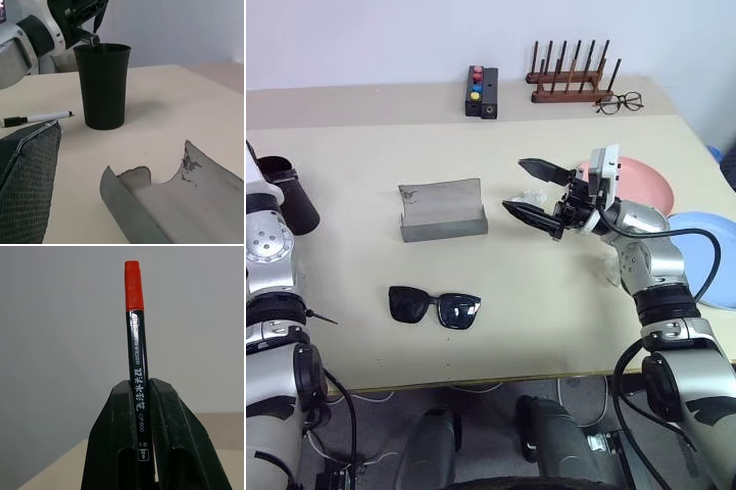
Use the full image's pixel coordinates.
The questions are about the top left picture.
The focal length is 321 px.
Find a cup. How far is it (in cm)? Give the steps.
Pixel: (103, 85)
Edges: (81, 86), (125, 86)
Size in the image = 125 - 81 = 44 px
Actual size ≈ 6.4 cm
Distance from the camera = focal length * actual size / size in the image = 321 * 6.4 / 44 = 46.7 cm
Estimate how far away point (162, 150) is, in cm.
41.8
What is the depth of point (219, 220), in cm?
28.6
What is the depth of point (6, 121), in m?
0.475
